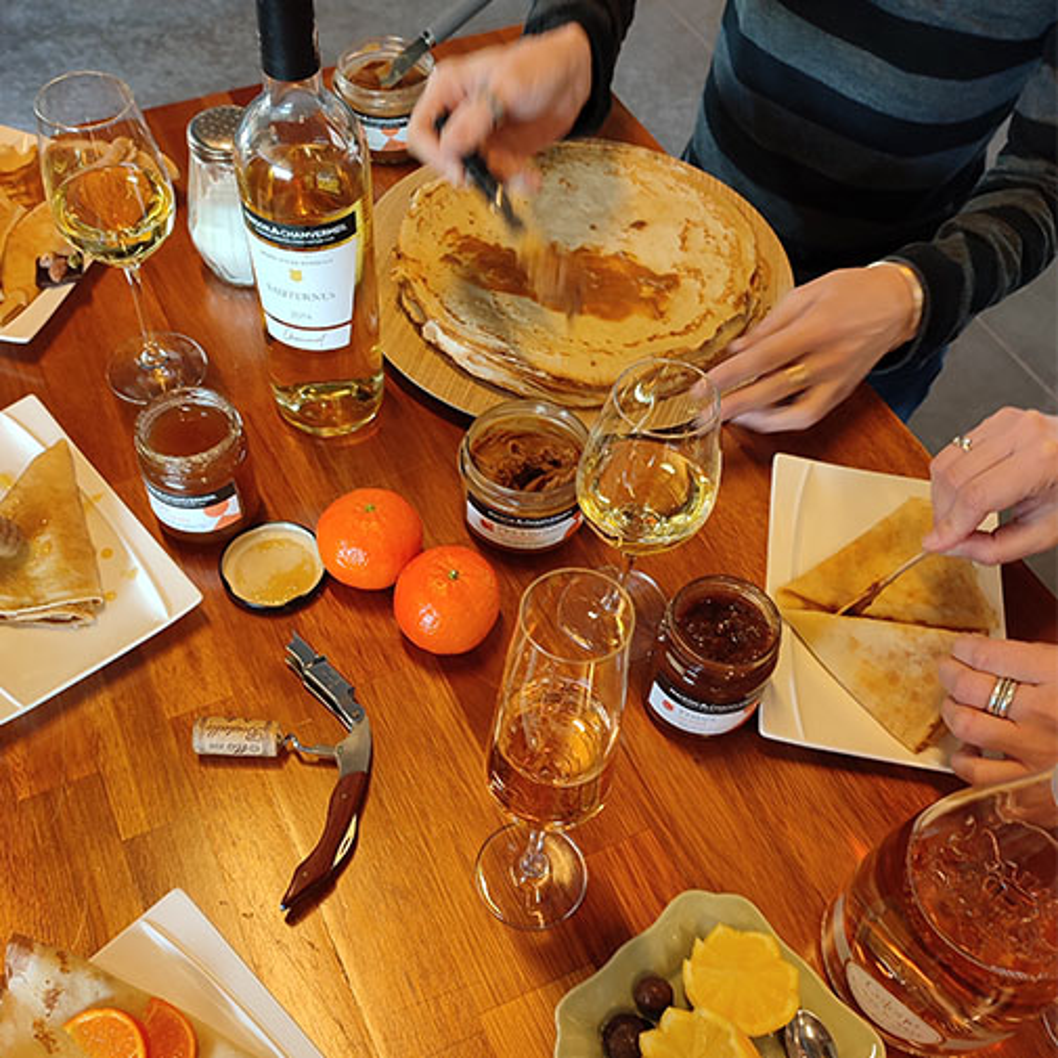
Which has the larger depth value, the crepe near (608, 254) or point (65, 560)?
The crepe near (608, 254)
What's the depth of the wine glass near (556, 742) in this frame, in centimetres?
Approx. 88.9 cm
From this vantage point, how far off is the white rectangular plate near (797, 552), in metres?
Approx. 1.070 m
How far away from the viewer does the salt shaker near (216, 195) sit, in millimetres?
Approx. 1132 mm
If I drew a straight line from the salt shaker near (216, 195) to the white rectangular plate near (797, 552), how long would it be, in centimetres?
Approx. 48.1 cm
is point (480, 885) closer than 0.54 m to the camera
No
